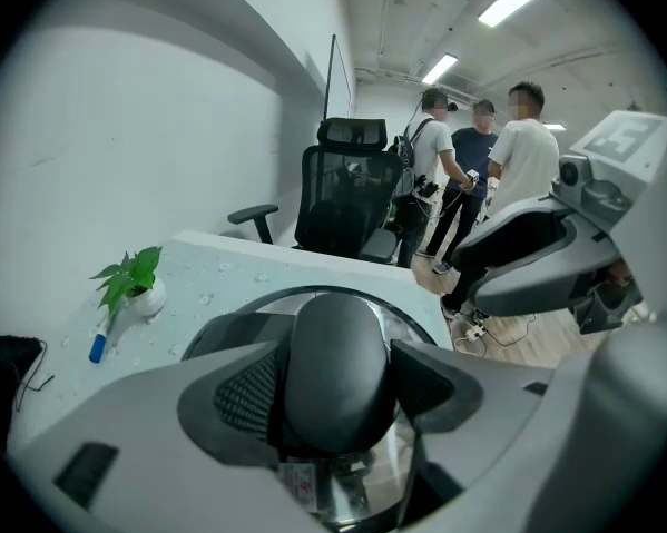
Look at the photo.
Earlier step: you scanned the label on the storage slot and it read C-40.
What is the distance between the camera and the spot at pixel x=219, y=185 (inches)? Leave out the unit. 21.7
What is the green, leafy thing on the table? A small potted plant.
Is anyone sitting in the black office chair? No, it's empty.
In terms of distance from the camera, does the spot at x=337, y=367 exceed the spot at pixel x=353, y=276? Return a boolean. false
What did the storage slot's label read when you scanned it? C-40
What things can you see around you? A table, a plant, a blue-capped pen or marker, an office chair, three people, ceiling lights, cables and parts of a robot.
